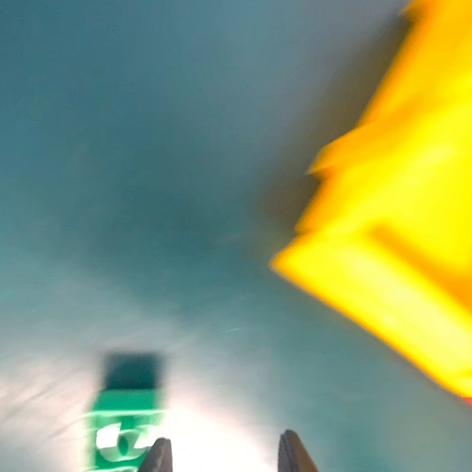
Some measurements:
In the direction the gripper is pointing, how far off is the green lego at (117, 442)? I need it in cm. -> 2.9 centimetres.
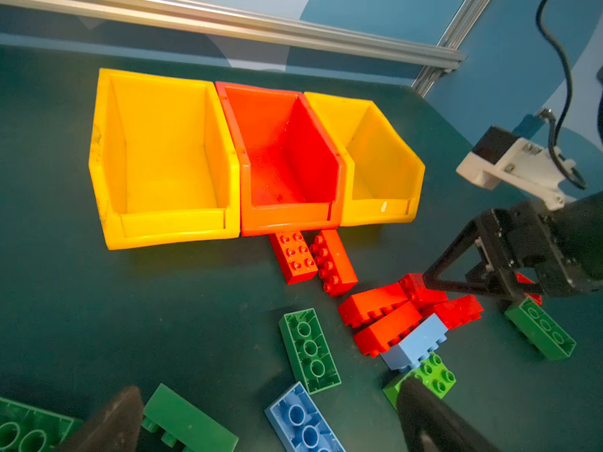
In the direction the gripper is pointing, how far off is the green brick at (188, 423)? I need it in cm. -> 3.8 centimetres.
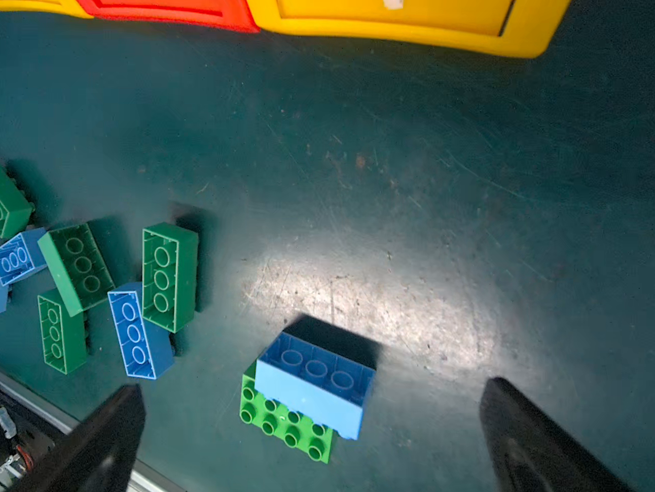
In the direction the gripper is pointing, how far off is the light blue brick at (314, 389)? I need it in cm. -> 6.1 centimetres.
